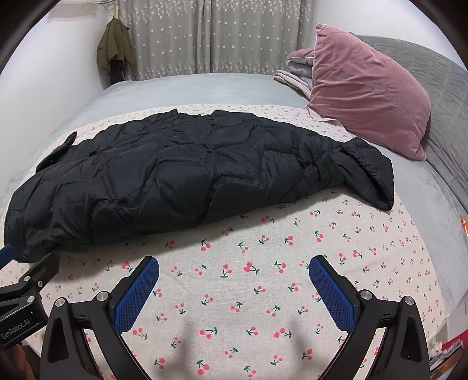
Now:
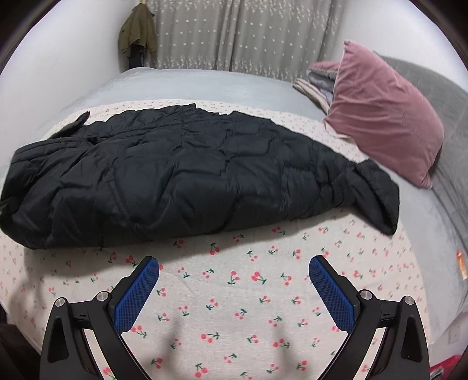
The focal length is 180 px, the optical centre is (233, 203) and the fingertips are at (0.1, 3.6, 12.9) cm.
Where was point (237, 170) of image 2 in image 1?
[218, 158]
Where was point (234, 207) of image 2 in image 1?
[213, 189]
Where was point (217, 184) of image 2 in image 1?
[196, 169]
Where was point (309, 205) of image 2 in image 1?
[293, 184]
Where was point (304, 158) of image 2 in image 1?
[285, 142]
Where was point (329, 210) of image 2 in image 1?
[318, 191]
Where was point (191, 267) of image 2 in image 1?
[183, 265]
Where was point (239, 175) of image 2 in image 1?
[219, 162]
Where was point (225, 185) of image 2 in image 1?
[203, 169]
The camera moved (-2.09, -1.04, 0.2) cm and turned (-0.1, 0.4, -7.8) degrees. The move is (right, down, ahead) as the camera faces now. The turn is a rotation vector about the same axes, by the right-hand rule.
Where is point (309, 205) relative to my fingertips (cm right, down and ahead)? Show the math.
Match in image 1: (293, 184)
Lens distortion: too large to triangulate
Estimated depth: about 24.2 cm
Right of the camera: about 10.9 cm
Down from the camera: about 0.2 cm
From the fingertips = (right, down, depth) - fingertips = (10.9, 0.2, 24.2) - (0.1, 3.6, 12.9) = (10.8, -3.4, 11.3) cm
Is that point where the fingertips would close? no
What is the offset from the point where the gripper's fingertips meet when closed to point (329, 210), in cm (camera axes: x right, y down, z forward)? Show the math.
Match in image 1: (318, 191)
Lens distortion: too large to triangulate
Estimated depth: about 27.3 cm
Right of the camera: about 16.1 cm
Down from the camera: about 1.1 cm
From the fingertips = (right, down, depth) - fingertips = (16.1, 1.1, 27.3) - (0.1, 3.6, 12.9) = (16.0, -2.5, 14.4) cm
Is that point where the fingertips would close? no
